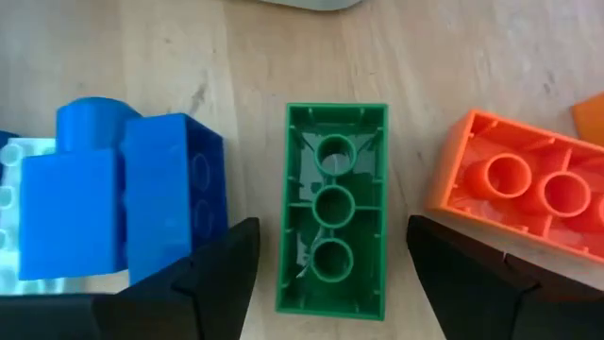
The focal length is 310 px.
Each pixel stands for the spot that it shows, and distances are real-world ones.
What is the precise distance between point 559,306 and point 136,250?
97 millimetres

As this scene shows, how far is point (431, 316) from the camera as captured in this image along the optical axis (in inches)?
4.12

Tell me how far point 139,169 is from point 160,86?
2.04 inches

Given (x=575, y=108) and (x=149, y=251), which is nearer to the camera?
(x=149, y=251)

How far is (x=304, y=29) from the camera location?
0.123 m

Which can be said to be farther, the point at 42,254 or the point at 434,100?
the point at 434,100

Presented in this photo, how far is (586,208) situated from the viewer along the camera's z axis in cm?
8.7

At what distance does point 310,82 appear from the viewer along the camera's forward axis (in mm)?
120

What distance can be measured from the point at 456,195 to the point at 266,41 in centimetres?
9.2

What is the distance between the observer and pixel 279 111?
0.120 meters

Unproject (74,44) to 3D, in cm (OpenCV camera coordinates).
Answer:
(-10.2, -5.7, 13.4)

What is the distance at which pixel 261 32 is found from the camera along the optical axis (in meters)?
0.125

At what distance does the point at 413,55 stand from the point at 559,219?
0.073m

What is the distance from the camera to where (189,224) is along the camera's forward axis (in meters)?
0.087

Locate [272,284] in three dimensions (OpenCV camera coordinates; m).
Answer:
(-0.012, 0.041, 0.112)

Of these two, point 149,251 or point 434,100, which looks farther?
point 434,100

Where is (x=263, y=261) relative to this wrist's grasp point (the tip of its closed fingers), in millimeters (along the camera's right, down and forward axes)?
(-25, 14, 4)

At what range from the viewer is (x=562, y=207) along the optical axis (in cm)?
8.8

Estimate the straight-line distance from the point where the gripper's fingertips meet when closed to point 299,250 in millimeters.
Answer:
15

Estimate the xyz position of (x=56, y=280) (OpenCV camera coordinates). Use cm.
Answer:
(-9.1, 4.0, 11.1)

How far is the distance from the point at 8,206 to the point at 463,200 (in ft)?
0.539

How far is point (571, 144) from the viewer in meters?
0.086

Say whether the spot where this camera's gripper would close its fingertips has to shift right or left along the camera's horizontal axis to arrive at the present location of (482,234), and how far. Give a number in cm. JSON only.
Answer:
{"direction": "right", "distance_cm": 5.2}

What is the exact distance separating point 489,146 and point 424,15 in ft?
0.188

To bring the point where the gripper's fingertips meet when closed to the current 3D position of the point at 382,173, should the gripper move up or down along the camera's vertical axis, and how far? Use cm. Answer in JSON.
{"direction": "up", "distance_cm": 1.9}
